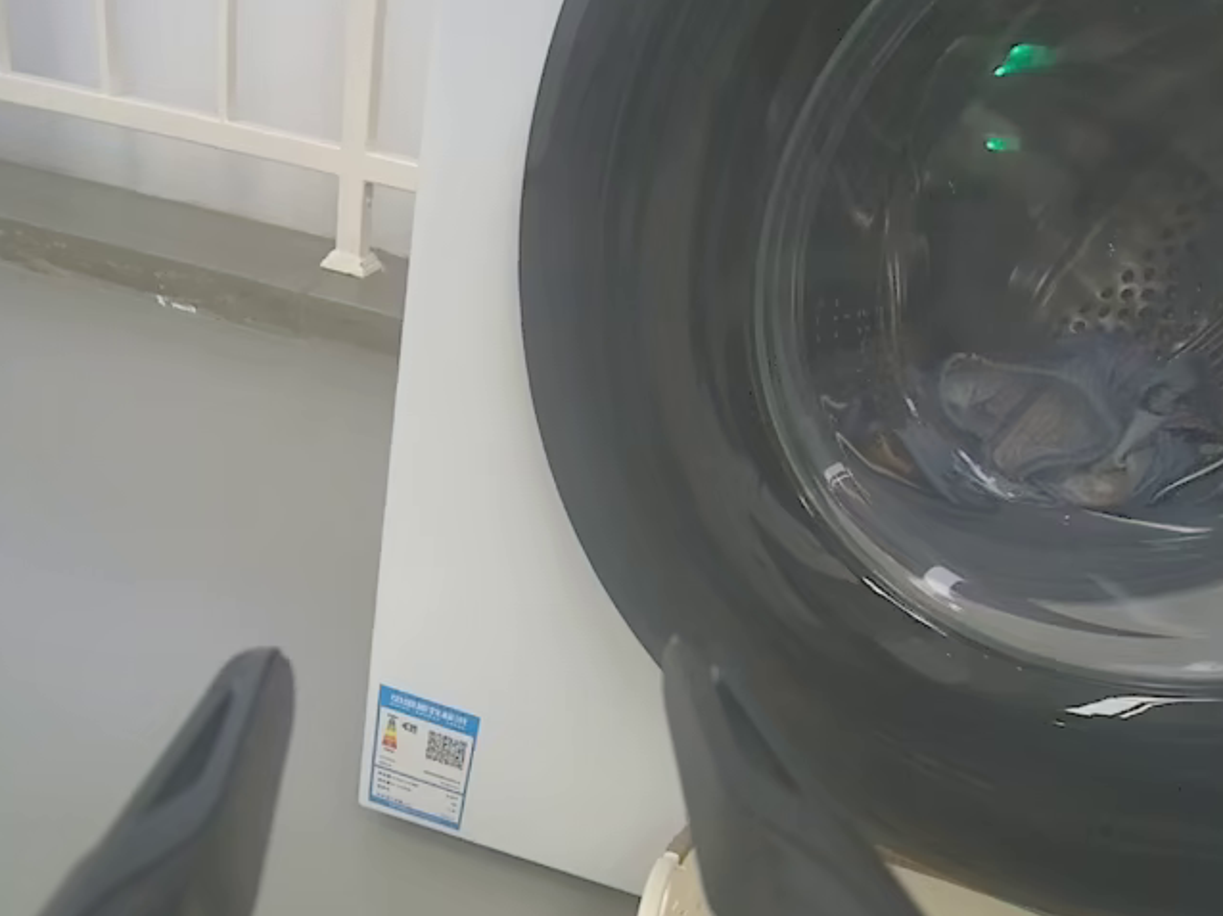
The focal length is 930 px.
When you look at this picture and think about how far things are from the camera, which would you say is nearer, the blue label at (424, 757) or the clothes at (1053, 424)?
the clothes

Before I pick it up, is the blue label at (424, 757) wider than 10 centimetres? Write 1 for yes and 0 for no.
0

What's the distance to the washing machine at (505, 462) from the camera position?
~47.8 centimetres

